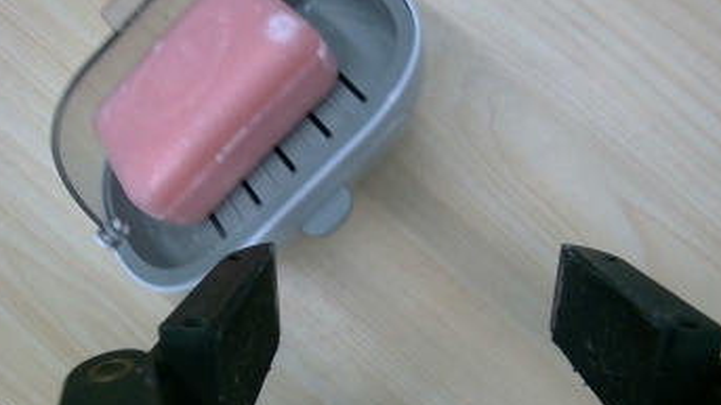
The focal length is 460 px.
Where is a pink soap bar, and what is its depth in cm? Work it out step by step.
Pixel: (238, 72)
Edges: (151, 46), (264, 156)
Size in the image = √((264 - 151)² + (156 - 46)²) = 158 px
Physical size ≈ 5.5 cm
Depth = focal length × physical size / size in the image = 460 × 5.5 / 158 = 16.0 cm
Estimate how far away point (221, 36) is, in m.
0.153
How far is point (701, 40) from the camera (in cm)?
18.3
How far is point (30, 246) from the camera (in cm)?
20.7
